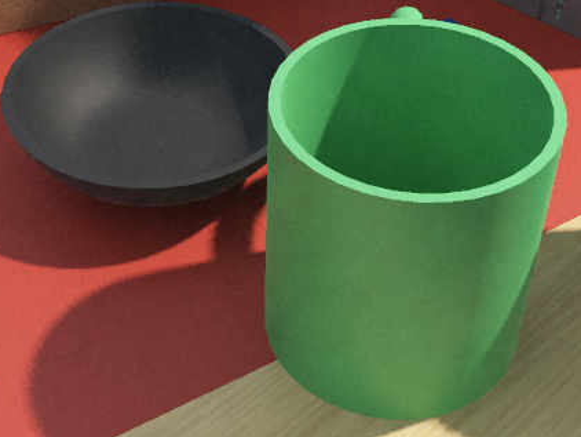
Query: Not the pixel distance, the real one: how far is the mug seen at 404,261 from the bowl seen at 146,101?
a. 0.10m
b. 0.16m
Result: b
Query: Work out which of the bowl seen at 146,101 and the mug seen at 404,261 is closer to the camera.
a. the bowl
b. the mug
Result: b
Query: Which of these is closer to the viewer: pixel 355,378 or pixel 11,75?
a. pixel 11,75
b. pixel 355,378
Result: b
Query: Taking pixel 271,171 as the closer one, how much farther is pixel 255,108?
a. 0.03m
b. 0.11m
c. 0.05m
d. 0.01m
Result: b
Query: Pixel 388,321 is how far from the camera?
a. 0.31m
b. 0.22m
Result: a
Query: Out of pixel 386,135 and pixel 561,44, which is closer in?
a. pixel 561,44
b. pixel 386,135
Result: b
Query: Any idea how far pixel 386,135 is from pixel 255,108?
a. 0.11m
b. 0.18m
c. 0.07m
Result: c
